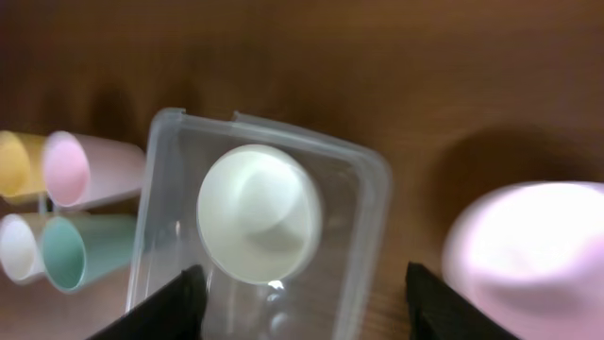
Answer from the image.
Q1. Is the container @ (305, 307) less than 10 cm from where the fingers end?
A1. no

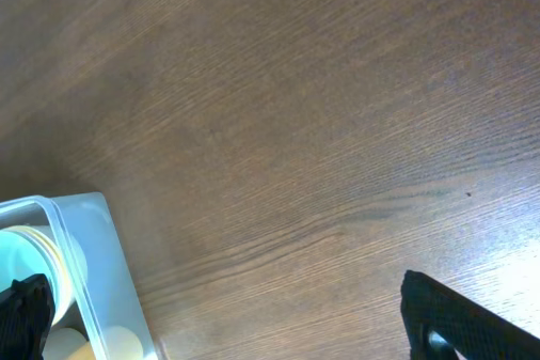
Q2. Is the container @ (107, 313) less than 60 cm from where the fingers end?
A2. yes

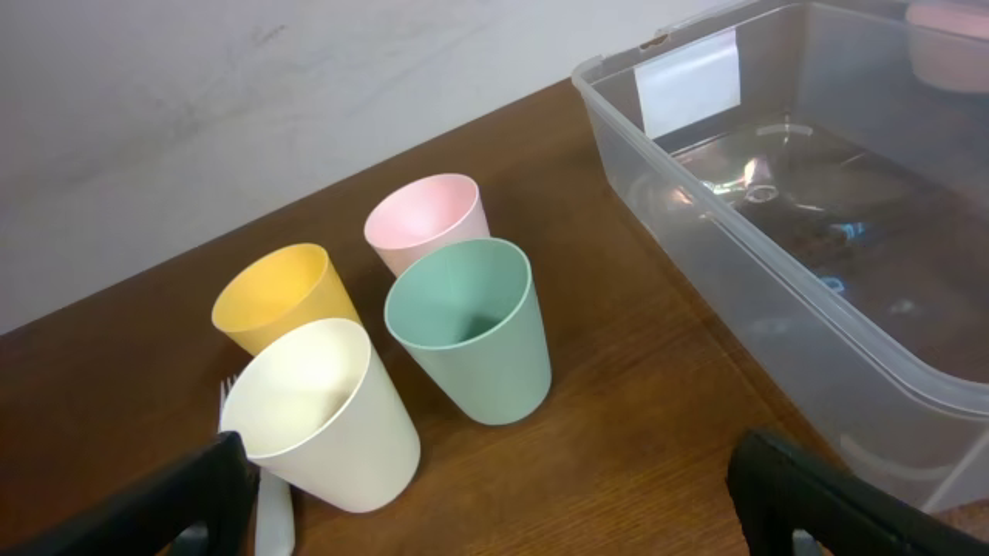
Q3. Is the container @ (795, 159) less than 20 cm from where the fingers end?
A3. no

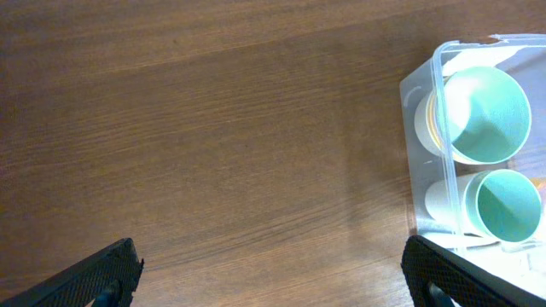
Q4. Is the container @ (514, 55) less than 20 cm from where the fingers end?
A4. no

